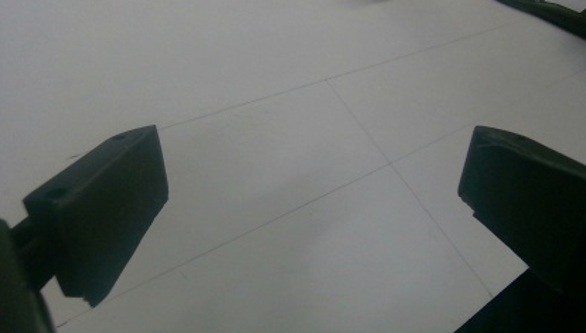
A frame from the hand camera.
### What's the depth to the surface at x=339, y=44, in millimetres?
295

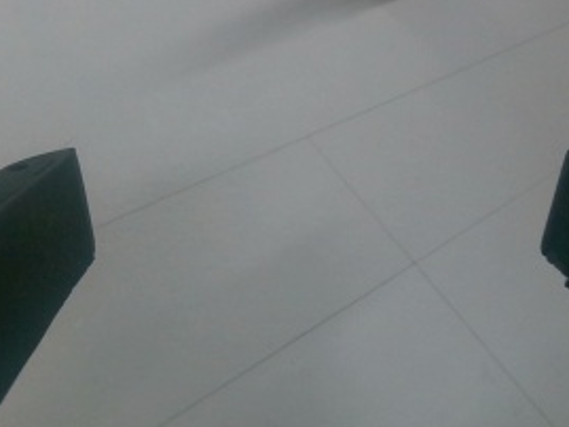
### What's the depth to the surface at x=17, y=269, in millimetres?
68

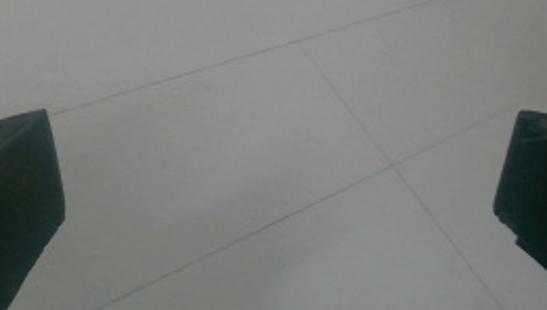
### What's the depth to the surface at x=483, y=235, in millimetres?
226

